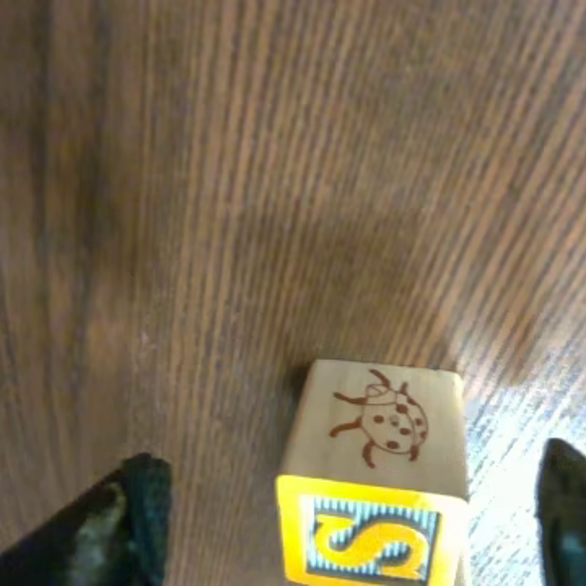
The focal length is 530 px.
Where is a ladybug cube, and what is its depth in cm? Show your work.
Pixel: (373, 481)
Opposite edges: (282, 471), (466, 473)
Size in the image = sqrt((466 - 282)**2 + (473 - 471)**2) = 184 px
Actual size ~ 3.0 cm
Distance from the camera = focal length * actual size / size in the image = 530 * 3.0 / 184 = 8.6 cm
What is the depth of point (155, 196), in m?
0.097
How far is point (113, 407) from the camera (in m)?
0.128
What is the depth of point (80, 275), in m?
0.109
